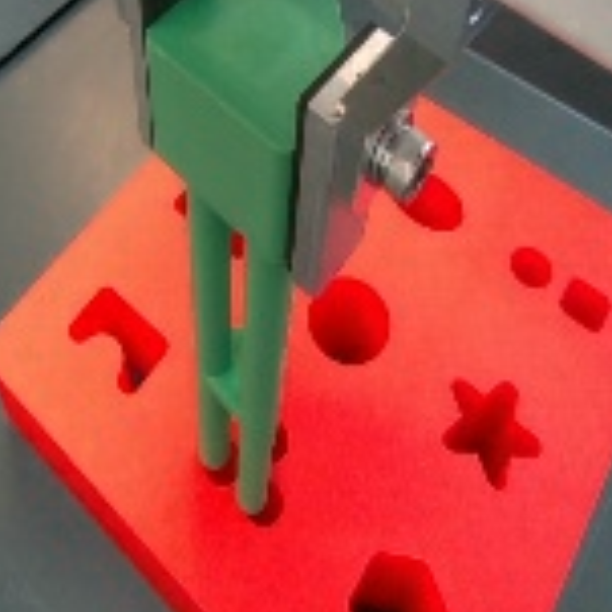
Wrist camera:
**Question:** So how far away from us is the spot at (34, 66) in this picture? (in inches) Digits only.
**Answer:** 16.3

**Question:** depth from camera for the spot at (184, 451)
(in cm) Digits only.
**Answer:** 24.7

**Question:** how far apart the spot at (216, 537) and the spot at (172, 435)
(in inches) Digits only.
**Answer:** 1.4

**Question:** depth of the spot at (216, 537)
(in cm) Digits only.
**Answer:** 23.4

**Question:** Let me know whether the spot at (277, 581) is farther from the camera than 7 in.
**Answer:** Yes

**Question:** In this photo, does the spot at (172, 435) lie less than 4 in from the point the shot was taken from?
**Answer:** No

